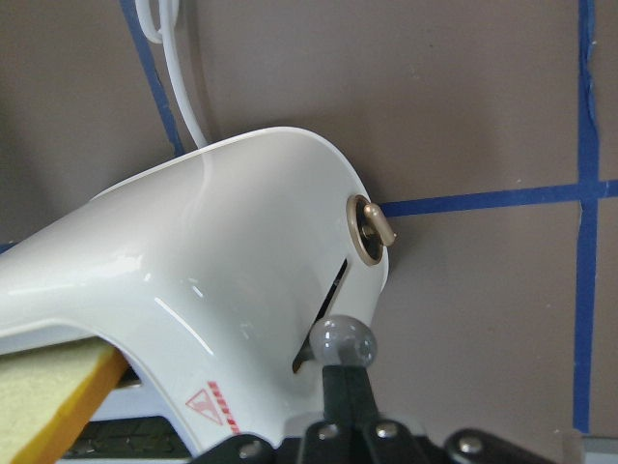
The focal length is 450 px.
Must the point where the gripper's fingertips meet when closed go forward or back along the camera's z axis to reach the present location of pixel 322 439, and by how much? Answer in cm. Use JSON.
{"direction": "back", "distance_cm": 5.0}

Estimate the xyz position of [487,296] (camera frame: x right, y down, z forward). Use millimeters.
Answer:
(110, 43, 286)

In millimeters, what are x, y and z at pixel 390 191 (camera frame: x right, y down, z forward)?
(46, -23, 273)

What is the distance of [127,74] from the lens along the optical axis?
29.2 centimetres

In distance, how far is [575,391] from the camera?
29.8cm

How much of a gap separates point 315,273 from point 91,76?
0.224 m

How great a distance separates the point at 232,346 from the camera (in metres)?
0.147

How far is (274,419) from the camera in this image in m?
0.154

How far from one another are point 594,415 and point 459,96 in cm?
23.7

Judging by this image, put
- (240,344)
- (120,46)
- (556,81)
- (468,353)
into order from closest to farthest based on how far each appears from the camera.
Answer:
(240,344) < (556,81) < (120,46) < (468,353)

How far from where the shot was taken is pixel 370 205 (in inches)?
9.23

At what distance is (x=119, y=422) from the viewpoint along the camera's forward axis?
0.722 feet

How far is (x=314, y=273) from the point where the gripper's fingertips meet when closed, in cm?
5.1

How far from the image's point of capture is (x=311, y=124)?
0.269 meters

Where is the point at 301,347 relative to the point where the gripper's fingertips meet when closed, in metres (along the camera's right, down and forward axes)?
(-0.016, -0.017, 0.004)

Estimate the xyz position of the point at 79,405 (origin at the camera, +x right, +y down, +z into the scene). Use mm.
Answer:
(-87, 65, 164)

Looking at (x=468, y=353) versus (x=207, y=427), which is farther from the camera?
(x=468, y=353)

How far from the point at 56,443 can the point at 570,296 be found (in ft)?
0.892

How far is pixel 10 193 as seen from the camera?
37.9 centimetres

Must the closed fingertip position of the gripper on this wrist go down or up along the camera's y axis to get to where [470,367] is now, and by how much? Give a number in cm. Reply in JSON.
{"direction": "down", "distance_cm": 3.8}

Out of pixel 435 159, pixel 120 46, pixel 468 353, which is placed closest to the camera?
pixel 435 159

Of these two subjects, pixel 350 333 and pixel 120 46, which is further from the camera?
pixel 120 46

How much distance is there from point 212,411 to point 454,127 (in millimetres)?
186

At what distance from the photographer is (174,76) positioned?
26.9 centimetres

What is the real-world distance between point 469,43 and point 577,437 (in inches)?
11.01

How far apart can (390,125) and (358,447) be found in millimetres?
182

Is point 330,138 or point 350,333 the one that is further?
point 330,138
